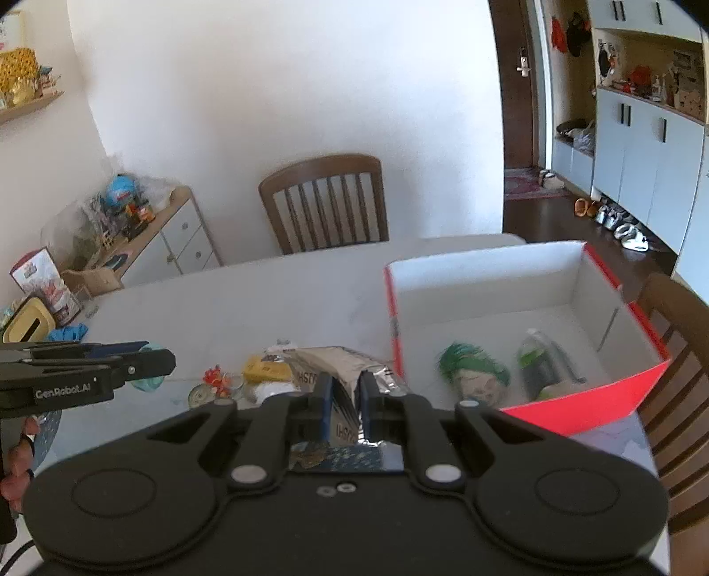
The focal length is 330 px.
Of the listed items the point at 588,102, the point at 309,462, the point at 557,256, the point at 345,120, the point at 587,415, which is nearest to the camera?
the point at 587,415

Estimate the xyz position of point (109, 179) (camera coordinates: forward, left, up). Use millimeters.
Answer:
(1058, 1010, 523)

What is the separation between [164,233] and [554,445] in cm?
119.7

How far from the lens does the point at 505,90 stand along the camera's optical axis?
2.16m

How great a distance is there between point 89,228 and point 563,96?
3319 mm

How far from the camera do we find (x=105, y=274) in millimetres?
727

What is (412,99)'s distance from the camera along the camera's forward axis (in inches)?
39.65

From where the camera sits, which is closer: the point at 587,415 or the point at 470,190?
the point at 587,415

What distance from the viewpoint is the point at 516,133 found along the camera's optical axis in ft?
7.93

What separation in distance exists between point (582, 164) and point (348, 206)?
6.901ft

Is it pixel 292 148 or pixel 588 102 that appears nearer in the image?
pixel 292 148

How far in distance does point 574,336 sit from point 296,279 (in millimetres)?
468

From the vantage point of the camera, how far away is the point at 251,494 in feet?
0.17

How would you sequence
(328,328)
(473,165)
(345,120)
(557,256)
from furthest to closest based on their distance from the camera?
(473,165), (345,120), (328,328), (557,256)

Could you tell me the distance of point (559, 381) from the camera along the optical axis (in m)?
0.27

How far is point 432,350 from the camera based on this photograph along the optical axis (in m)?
0.41

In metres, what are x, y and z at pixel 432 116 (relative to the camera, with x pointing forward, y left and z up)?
(1.046, -0.311, 0.685)

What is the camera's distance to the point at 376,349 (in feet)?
1.43

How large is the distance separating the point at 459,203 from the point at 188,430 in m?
1.38

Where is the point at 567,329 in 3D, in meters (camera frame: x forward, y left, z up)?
(0.382, -0.303, -0.037)

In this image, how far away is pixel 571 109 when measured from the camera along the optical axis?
2.01m

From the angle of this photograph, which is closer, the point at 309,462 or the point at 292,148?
the point at 309,462

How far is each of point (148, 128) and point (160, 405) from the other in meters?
1.16
